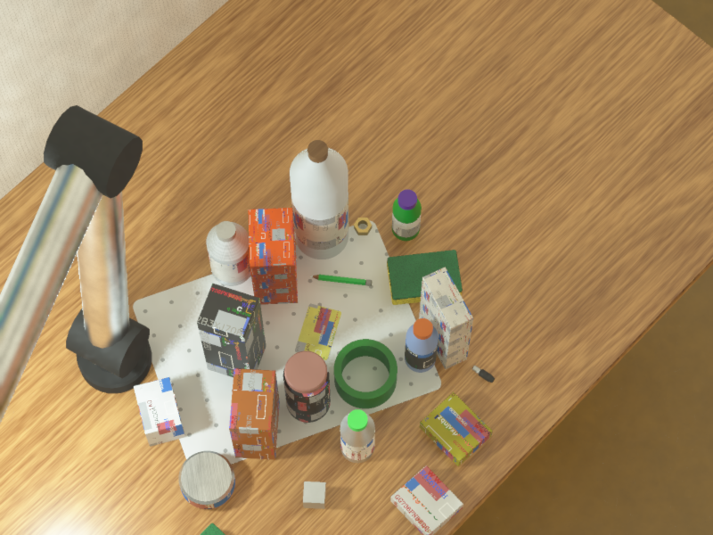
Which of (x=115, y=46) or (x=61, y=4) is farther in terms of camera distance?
(x=115, y=46)

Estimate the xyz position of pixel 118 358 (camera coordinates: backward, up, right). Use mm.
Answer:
(-2700, -136, -359)

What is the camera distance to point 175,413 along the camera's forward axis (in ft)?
8.970

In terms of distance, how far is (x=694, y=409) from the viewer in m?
3.516

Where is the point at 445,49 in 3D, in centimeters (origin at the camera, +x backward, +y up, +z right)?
(-305.4, 37.1, 15.1)

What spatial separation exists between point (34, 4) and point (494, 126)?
2.663 feet

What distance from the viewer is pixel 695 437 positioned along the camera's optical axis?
3494mm

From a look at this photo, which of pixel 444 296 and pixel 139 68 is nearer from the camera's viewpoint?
pixel 444 296

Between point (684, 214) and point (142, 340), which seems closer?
point (142, 340)

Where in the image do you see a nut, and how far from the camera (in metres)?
(360, 222), 2.920 metres

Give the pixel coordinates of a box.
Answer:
[427, 502]

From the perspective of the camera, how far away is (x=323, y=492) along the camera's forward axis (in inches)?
107.08

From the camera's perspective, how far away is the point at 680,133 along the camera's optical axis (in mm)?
2992

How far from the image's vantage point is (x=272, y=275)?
108.71 inches

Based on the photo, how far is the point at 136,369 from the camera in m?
2.793

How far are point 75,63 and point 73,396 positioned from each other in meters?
0.523

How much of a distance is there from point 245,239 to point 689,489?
114.6cm

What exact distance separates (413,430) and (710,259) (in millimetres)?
563

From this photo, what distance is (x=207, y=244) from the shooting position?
2801 mm
